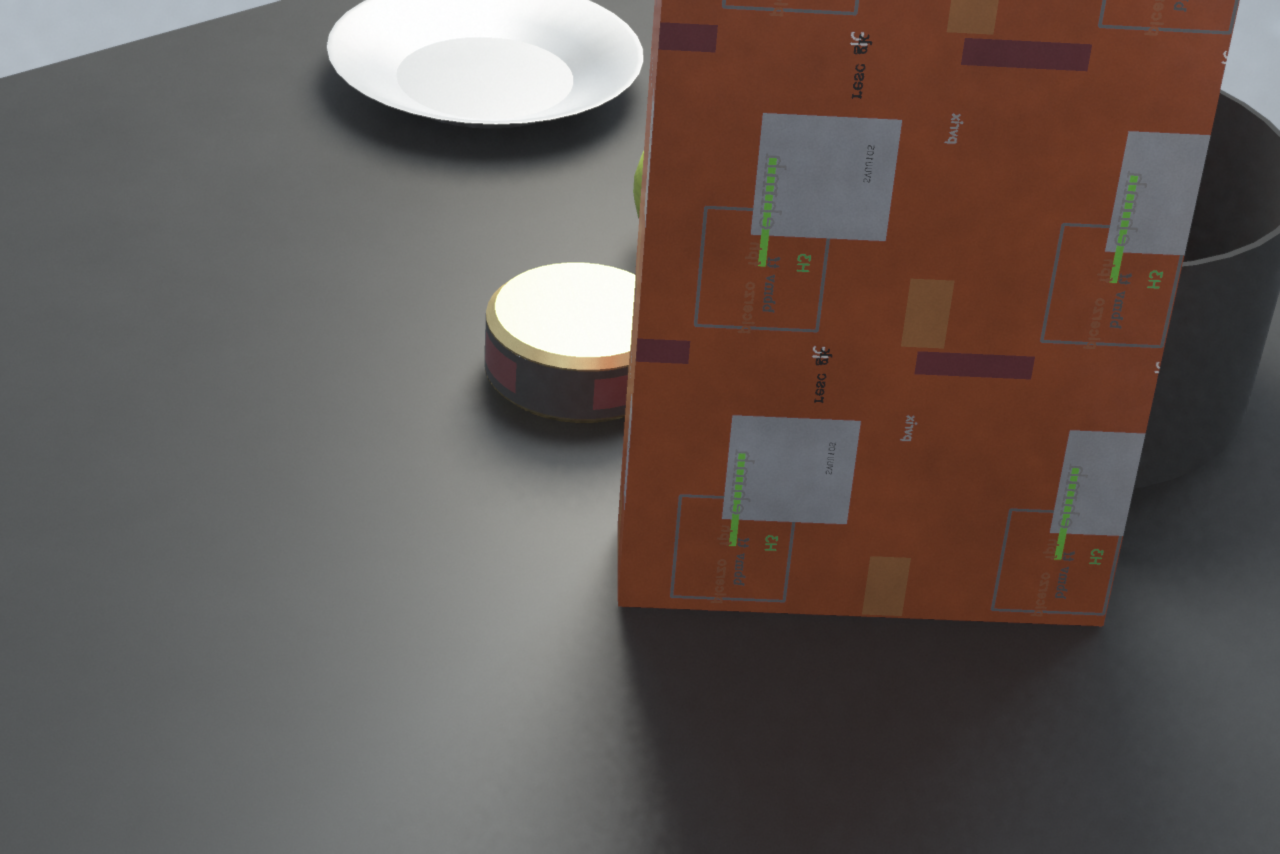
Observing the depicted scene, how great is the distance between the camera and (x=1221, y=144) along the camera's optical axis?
1154 mm

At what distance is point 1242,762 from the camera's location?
946mm

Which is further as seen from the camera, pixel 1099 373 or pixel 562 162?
pixel 562 162

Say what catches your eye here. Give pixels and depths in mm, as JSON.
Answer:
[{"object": "plate", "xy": [486, 58], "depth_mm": 1370}]

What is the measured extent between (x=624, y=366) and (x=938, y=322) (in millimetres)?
201

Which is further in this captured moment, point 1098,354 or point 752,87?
point 1098,354

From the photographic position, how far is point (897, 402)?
37.09 inches

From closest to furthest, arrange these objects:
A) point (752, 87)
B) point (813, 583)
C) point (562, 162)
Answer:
point (752, 87) → point (813, 583) → point (562, 162)

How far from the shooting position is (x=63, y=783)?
89.8cm

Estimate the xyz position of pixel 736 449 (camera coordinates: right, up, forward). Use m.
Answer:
(0.037, -0.009, 0.954)

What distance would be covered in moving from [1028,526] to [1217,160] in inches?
10.62

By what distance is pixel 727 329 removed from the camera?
92.2cm

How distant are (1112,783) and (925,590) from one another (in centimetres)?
11.1

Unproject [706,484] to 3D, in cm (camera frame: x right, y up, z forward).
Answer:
(2.6, -2.2, 96.3)

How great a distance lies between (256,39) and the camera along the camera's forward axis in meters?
1.38

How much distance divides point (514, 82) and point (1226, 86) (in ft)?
6.76

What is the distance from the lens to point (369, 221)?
1.23 meters

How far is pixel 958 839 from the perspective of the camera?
0.90 metres
